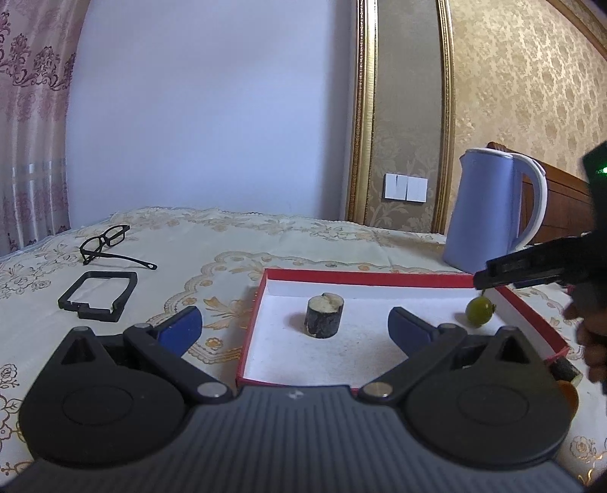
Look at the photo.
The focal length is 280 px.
If the dark cut fruit stump and the tomato seen at column 479, row 311 got mixed up and traded places, where would the tomato seen at column 479, row 311 sit relative to the dark cut fruit stump afterward, left or right?
left

If a plate must go to the left of both the dark cut fruit stump and the tomato seen at column 479, row 311 in the image, which one must it go beside, the tomato seen at column 479, row 311 or the dark cut fruit stump?
the dark cut fruit stump

